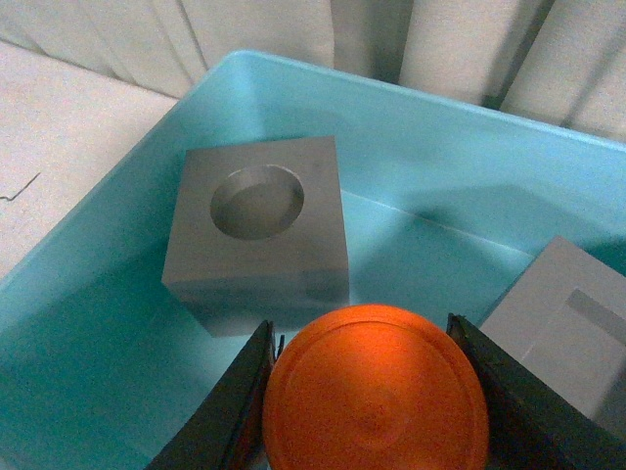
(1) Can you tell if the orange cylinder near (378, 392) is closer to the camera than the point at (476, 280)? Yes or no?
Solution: Yes.
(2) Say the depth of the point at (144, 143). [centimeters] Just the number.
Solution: 21.6
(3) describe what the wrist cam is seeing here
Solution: The camera looks down into a light blue bin holding two grey blocks, one with a round recess and one with a straight-edged recess. A dark gripper is at the bottom of the frame with an orange round object between its fingers. There's pale draped fabric behind the bin.
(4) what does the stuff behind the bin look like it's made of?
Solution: It looks like pale fabric hanging in folds.
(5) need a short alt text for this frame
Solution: A robot gripper with an orange round object over a light blue bin containing grey blocks.
